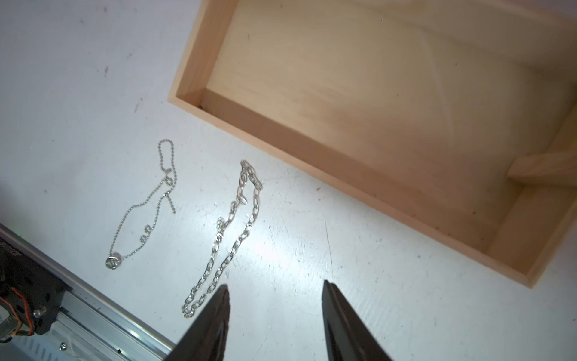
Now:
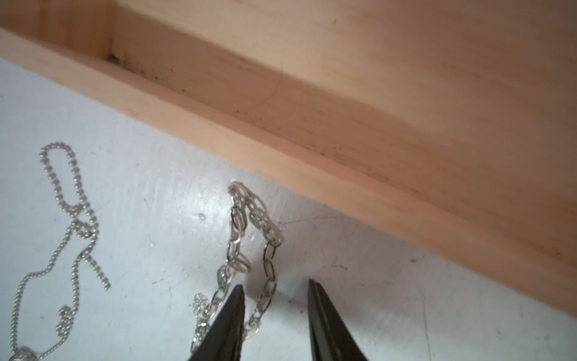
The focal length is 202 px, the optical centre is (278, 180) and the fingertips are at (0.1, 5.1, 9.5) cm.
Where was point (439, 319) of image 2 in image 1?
[333, 231]
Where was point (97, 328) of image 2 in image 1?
[162, 239]
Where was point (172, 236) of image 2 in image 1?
[211, 186]
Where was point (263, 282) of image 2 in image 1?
[252, 209]
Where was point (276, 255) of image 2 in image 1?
[259, 195]
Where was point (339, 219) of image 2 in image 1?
[287, 178]
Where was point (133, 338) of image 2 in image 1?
[181, 245]
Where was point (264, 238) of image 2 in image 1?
[254, 186]
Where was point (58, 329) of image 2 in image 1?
[140, 239]
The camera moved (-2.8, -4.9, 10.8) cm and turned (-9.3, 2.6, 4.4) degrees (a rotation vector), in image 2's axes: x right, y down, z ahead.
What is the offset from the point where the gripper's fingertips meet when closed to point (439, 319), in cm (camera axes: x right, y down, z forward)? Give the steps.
Match in image 1: (333, 231)
Lens distortion: small
With the camera's turn undone = (333, 231) rotated by (9.3, -2.6, -4.4) degrees = (324, 193)
Shift in y = 193 − 319 = -126 px
Pixels from centre = 193 − 180 = 13 px
Depth = (focal length × move down − pixels from centre × move ahead) ÷ shift = (202 × (-4.9) − 13 × 10.8) ÷ (-126) = (-989.8 − 140.4) ÷ (-126) = -1130.2 ÷ (-126) = 9.0 cm
Right of the camera ≈ 7.1 cm
Down from the camera ≈ 5.8 cm
Offset = (right, down, depth) − fingertips = (7.1, 5.8, 9.0) − (0.1, 5.1, 9.5) = (7.0, 0.7, -0.5) cm
If I closed now, would that point be between the fingertips? no
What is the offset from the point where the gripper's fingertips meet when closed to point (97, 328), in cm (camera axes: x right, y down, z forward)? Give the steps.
Match in image 1: (162, 239)
Lens distortion: small
With the camera's turn undone = (162, 239) rotated by (9.3, -2.6, -4.4) degrees = (158, 215)
Shift in y = 215 − 328 = -113 px
Pixels from centre = 215 − 180 = 35 px
Depth = (focal length × move down − pixels from centre × move ahead) ÷ shift = (202 × (-4.9) − 35 × 10.8) ÷ (-113) = (-989.8 − 378) ÷ (-113) = -1367.8 ÷ (-113) = 12.1 cm
Right of the camera ≈ -10.9 cm
Down from the camera ≈ 8.3 cm
Offset = (right, down, depth) − fingertips = (-10.9, 8.3, 12.1) − (0.1, 5.1, 9.5) = (-11.0, 3.2, 2.6) cm
If I closed now, would that point be between the fingertips? no
